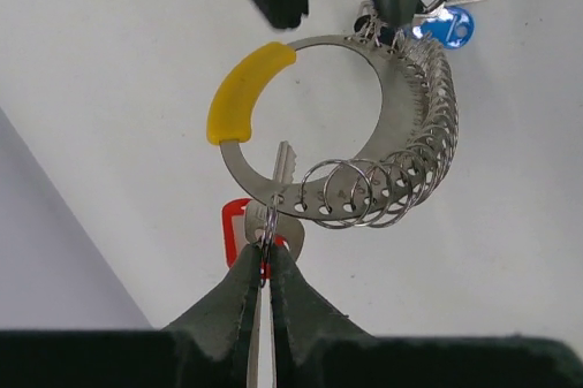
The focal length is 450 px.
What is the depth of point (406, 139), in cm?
17.3
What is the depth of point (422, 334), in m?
0.427
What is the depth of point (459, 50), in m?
0.263
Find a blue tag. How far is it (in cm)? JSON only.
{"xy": [454, 25], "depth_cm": 25.1}
